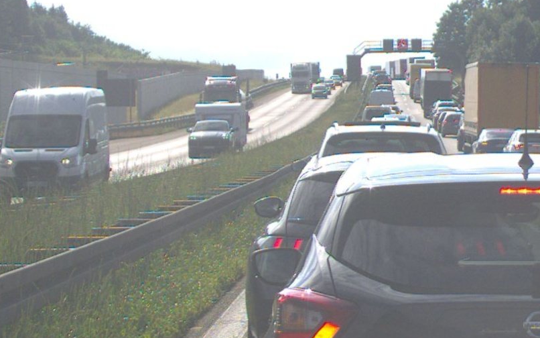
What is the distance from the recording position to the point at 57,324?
1419 cm

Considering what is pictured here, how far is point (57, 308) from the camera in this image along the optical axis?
14367 millimetres

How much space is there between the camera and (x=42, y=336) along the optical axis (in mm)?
11733

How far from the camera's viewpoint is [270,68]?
21.6 feet

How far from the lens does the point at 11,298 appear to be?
12554mm

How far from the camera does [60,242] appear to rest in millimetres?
15377

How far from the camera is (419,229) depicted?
6.62 metres

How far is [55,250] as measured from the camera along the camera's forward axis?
1656 cm

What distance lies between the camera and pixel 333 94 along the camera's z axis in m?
6.70
